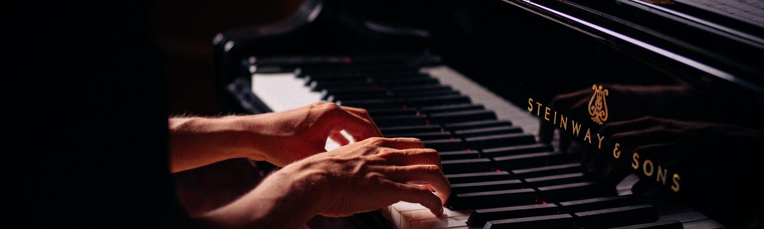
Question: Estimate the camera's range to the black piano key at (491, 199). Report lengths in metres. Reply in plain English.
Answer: The z-distance from the camera to the black piano key at (491, 199) is 0.898 metres.

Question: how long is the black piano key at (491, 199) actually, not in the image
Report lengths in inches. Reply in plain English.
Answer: The real-world length of the black piano key at (491, 199) comes to approximately 3.5 inches.

